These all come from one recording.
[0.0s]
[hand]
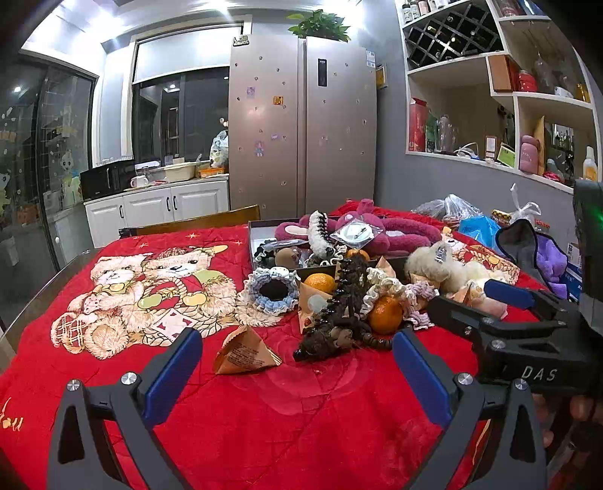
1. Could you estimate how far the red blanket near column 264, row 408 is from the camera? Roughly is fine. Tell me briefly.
Roughly 0.15m from the viewpoint.
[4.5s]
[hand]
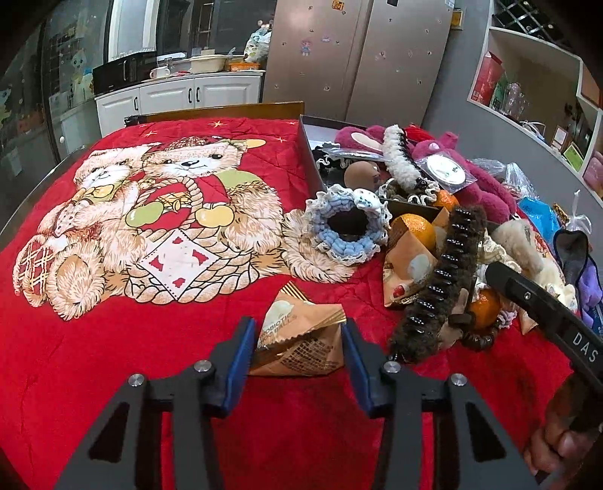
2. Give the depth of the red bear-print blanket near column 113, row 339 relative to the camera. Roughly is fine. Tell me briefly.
Roughly 0.10m from the viewpoint.
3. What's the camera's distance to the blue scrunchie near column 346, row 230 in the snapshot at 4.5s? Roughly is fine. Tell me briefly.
Close to 0.18m.
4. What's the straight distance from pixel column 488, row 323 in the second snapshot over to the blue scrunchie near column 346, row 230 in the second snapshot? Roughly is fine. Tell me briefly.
Close to 0.14m.
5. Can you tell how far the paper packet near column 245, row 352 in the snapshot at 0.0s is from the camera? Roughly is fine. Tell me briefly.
Estimated at 0.18m.
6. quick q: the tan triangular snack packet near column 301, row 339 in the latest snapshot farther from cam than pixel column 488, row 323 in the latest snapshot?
no
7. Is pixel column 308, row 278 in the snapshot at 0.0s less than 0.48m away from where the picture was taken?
yes
